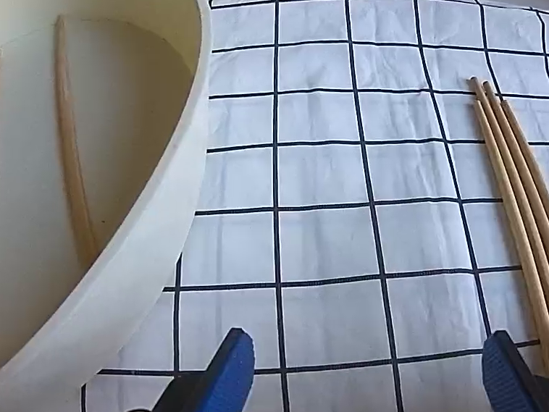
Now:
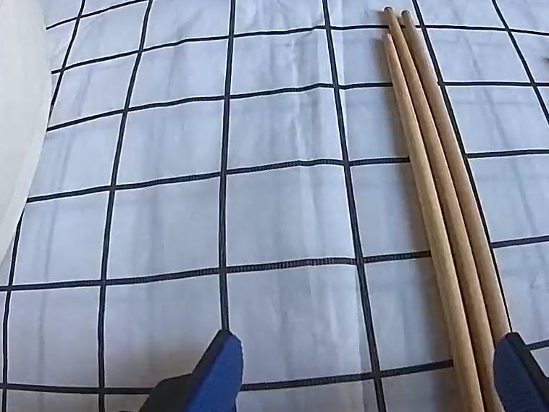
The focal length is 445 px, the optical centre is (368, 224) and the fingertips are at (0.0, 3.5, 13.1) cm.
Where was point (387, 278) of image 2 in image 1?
[495, 284]
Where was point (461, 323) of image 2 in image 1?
[545, 317]
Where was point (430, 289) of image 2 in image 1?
[522, 293]
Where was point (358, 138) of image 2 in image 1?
[465, 183]
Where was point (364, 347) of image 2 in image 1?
[484, 333]
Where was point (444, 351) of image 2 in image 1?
[534, 337]
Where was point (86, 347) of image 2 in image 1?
[266, 338]
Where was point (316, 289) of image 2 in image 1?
[451, 290]
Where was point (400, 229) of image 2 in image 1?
[500, 250]
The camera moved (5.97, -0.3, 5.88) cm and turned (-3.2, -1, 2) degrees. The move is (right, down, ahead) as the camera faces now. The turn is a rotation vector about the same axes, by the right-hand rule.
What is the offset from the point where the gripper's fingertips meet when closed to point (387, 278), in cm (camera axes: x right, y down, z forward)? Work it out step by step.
In image 1: (495, 284)
Lens distortion: small
Without the rotation = (495, 284) rotated by (3.2, 1, -2) degrees = (504, 255)
Disparity in x = 504 - 387 = 117 px
Pixels from centre = 504 - 368 = 136 px
Depth = (focal length * move right - pixels from centre * move ahead) / disparity = (445 * 5.97 - 136 * 5.88) / 117 = (2656.65 - 799.68) / 117 = 1856.97 / 117 = 15.9 cm
Right of the camera = (x - centre x) * depth / focal length = (387 - 368) * 15.9 / 445 = 0.7 cm
Down from the camera = (y - centre y) * depth / focal length = (278 - 224) * 15.9 / 445 = 1.9 cm
From the fingertips = (right, down, depth) - fingertips = (0.7, 1.9, 15.9) - (0.0, 3.5, 13.1) = (0.7, -1.6, 2.8) cm
Between the fingers? no
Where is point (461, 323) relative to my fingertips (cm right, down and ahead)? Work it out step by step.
In image 1: (545, 317)
Lens distortion: too large to triangulate
Depth by eye ≈ 14.1 cm
Right of the camera = (x - centre x) * depth / focal length = (461 - 368) * 14.1 / 445 = 2.9 cm
Down from the camera = (y - centre y) * depth / focal length = (323 - 224) * 14.1 / 445 = 3.1 cm
From the fingertips = (right, down, depth) - fingertips = (2.9, 3.1, 14.1) - (0.0, 3.5, 13.1) = (2.9, -0.4, 1.0) cm
Between the fingers? maybe
